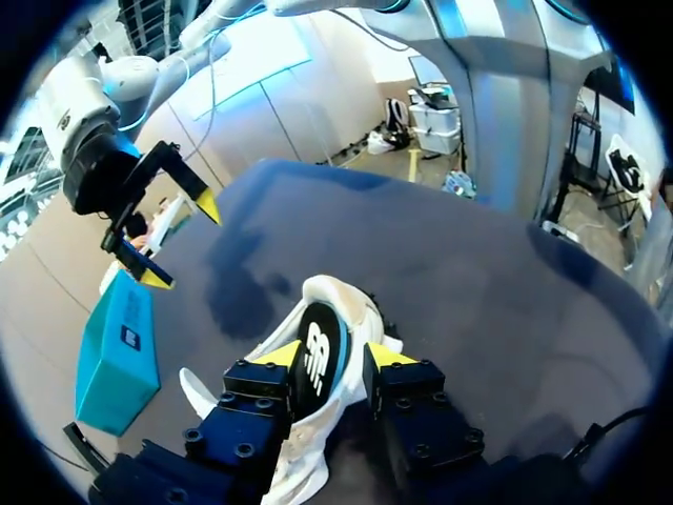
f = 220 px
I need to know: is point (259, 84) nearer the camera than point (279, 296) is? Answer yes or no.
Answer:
No
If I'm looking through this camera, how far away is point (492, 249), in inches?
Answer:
About 9.8 inches
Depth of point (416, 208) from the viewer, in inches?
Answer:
About 13.8 inches
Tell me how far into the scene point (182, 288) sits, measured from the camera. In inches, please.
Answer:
About 18.0 inches
